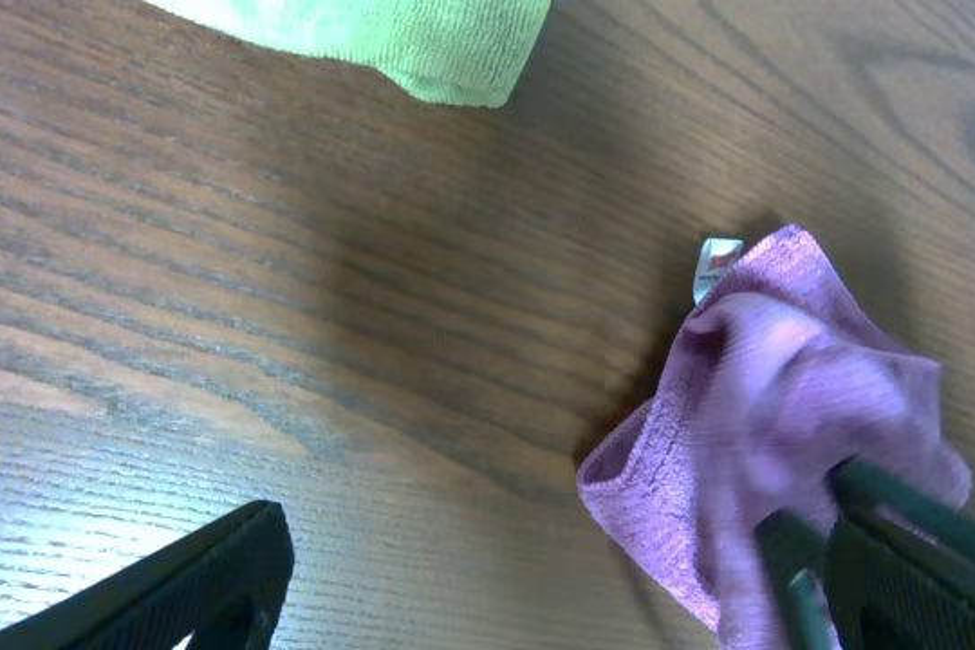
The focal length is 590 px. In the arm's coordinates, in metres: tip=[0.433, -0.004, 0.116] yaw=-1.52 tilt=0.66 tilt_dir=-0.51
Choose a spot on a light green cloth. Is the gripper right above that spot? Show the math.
Light green cloth: pixel (448, 46)
Spot straight below the gripper: (413, 448)
Gap right in the picture ≈ 0.001 m
Gap up in the picture ≈ 0.131 m
Picture right, in the arm's axes = (cos(yaw), sin(yaw)) = (cos(-1.52), sin(-1.52)) = (0.051, -0.999)
Picture up, in the arm's axes = (-sin(yaw), cos(yaw)) = (0.999, 0.051)
Move = gap right * picture right + gap up * picture up = 0.001 * (0.051, -0.999) + 0.131 * (0.999, 0.051) = (0.131, 0.006) m
New position = tip + move = (0.433, -0.004) + (0.131, 0.006) = (0.564, 0.002) m
Length of the move = sqrt(0.131^2 + 0.006^2) = 0.131 m
Lined up (within 0.02 m)? 0.131 >= 0.02, so no
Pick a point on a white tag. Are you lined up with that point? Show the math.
White tag: pixel (721, 251)
Spot straight below the gripper: (413, 448)
Gap right in the picture ≈ 0.131 m
Gap up in the picture ≈ 0.082 m
Picture right, in the arm's axes = (cos(yaw), sin(yaw)) = (cos(-1.52), sin(-1.52)) = (0.051, -0.999)
Picture up, in the arm's axes = (-sin(yaw), cos(yaw)) = (0.999, 0.051)
Move = gap right * picture right + gap up * picture up = 0.131 * (0.051, -0.999) + 0.082 * (0.999, 0.051) = (0.089, -0.127) m
New position = tip + move = (0.433, -0.004) + (0.089, -0.127) = (0.522, -0.131) m
Length of the move = sqrt(0.089^2 + (-0.127)^2) = 0.155 m
Lined up (within 0.02 m)? 0.155 >= 0.02, so no
